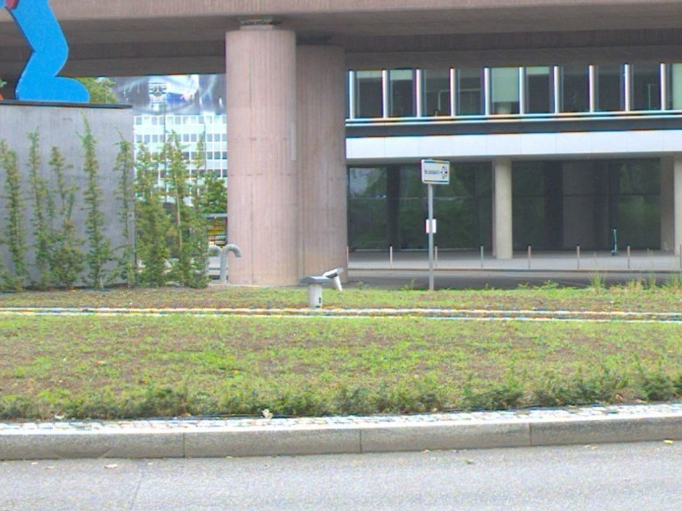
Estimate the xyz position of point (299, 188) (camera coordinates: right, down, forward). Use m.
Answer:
(-1.18, -1.90, 79.90)

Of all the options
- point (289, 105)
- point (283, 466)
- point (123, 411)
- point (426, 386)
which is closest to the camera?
point (283, 466)

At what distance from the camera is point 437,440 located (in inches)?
750

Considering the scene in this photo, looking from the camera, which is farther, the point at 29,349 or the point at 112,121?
the point at 112,121

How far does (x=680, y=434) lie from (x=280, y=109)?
60630mm

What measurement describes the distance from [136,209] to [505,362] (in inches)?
529

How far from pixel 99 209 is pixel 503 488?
1935 centimetres

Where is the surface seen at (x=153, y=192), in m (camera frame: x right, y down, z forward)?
(-2.38, -0.80, 35.63)

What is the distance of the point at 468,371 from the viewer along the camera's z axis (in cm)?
2291

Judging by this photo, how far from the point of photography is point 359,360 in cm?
2341

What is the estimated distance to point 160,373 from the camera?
2228cm

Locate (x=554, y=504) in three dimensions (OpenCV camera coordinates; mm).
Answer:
(1224, 1420, 16075)

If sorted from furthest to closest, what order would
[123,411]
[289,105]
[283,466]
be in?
1. [289,105]
2. [123,411]
3. [283,466]

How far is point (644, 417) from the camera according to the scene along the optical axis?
20.7 m

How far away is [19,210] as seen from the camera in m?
34.8

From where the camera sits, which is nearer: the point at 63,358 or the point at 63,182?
the point at 63,358

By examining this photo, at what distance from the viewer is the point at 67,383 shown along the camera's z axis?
71.5 feet

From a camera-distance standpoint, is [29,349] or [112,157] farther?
[112,157]

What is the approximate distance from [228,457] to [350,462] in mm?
843

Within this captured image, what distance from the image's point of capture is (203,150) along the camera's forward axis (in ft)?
120

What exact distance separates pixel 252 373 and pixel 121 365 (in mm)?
1118

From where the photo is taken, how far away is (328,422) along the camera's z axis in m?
20.1

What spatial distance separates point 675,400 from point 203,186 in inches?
617
